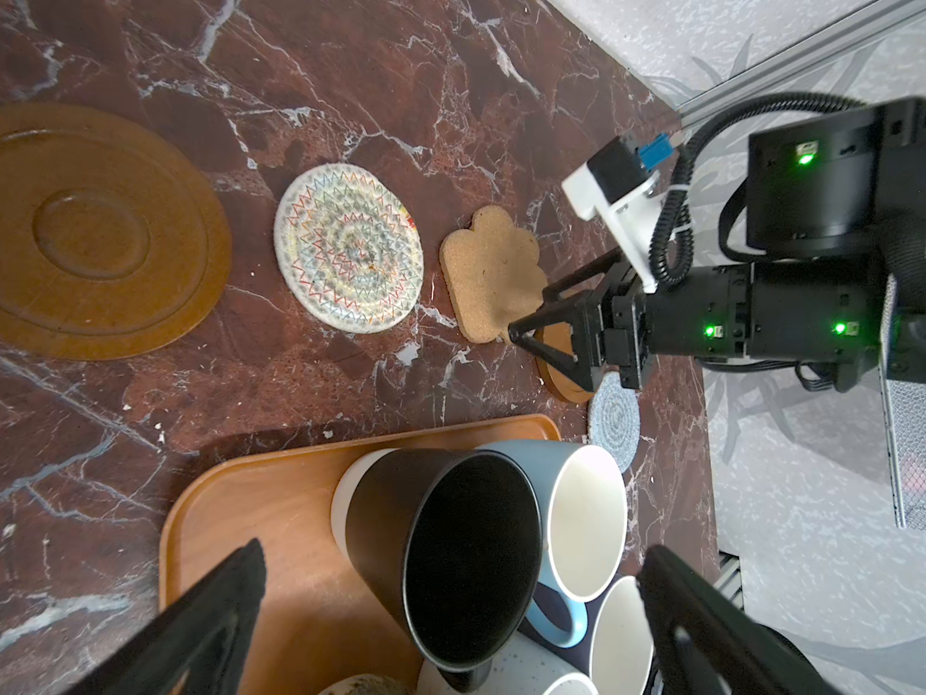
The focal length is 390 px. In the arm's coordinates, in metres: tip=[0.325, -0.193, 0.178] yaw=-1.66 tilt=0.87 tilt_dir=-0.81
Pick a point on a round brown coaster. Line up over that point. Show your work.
Round brown coaster: pixel (68, 230)
Where the gripper would land: (266, 479)
Gap right in the image ≈ -0.092 m
Gap up in the image ≈ 0.112 m
Image right, in the arm's axes = (cos(yaw), sin(yaw)) = (cos(-1.66), sin(-1.66)) = (-0.089, -0.996)
Image up, in the arm's axes = (-sin(yaw), cos(yaw)) = (0.996, -0.089)
Move = gap right * image right + gap up * image up = -0.092 * (-0.089, -0.996) + 0.112 * (0.996, -0.089) = (0.120, 0.082) m
Goal = tip + move = (0.325, -0.193) + (0.120, 0.082) = (0.445, -0.111) m
Length of the move = sqrt(0.120^2 + 0.082^2) = 0.145 m
Lined up before moving (within 0.02 m)? 0.145 >= 0.02, so no
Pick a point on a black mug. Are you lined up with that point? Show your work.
Black mug: pixel (447, 508)
Where the gripper would land: (266, 479)
Gap right in the image ≈ 0.105 m
Gap up in the image ≈ -0.024 m
Image right, in the arm's axes = (cos(yaw), sin(yaw)) = (cos(-1.66), sin(-1.66)) = (-0.089, -0.996)
Image up, in the arm's axes = (-sin(yaw), cos(yaw)) = (0.996, -0.089)
Move = gap right * image right + gap up * image up = 0.105 * (-0.089, -0.996) + (-0.024) * (0.996, -0.089) = (-0.033, -0.102) m
Goal = tip + move = (0.325, -0.193) + (-0.033, -0.102) = (0.292, -0.295) m
Length of the move = sqrt((-0.033)^2 + (-0.102)^2) = 0.107 m
Lined up (within 0.02 m)? 0.107 >= 0.02, so no
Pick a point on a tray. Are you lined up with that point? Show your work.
Tray: pixel (327, 635)
Where the gripper would land: (266, 479)
Gap right in the image ≈ 0.040 m
Gap up in the image ≈ -0.090 m
Image right, in the arm's axes = (cos(yaw), sin(yaw)) = (cos(-1.66), sin(-1.66)) = (-0.089, -0.996)
Image up, in the arm's axes = (-sin(yaw), cos(yaw)) = (0.996, -0.089)
Move = gap right * image right + gap up * image up = 0.040 * (-0.089, -0.996) + (-0.090) * (0.996, -0.089) = (-0.093, -0.032) m
Goal = tip + move = (0.325, -0.193) + (-0.093, -0.032) = (0.232, -0.225) m
Length of the move = sqrt((-0.093)^2 + (-0.032)^2) = 0.098 m
Lined up (within 0.02 m)? 0.098 >= 0.02, so no
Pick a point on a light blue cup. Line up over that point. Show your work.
Light blue cup: pixel (581, 522)
Where the gripper would land: (266, 479)
Gap right in the image ≈ 0.184 m
Gap up in the image ≈ -0.037 m
Image right, in the arm's axes = (cos(yaw), sin(yaw)) = (cos(-1.66), sin(-1.66)) = (-0.089, -0.996)
Image up, in the arm's axes = (-sin(yaw), cos(yaw)) = (0.996, -0.089)
Move = gap right * image right + gap up * image up = 0.184 * (-0.089, -0.996) + (-0.037) * (0.996, -0.089) = (-0.053, -0.180) m
Goal = tip + move = (0.325, -0.193) + (-0.053, -0.180) = (0.272, -0.373) m
Length of the move = sqrt((-0.053)^2 + (-0.180)^2) = 0.188 m
Lined up before moving (within 0.02 m)? 0.188 >= 0.02, so no
